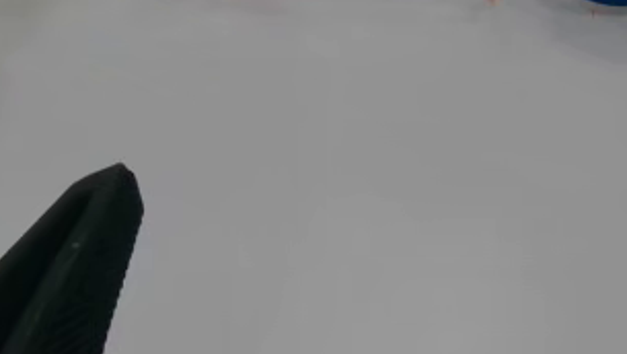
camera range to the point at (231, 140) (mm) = 364
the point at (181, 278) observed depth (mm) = 292
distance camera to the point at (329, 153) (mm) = 357
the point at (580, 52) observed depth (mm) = 441
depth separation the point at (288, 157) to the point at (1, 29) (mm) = 95
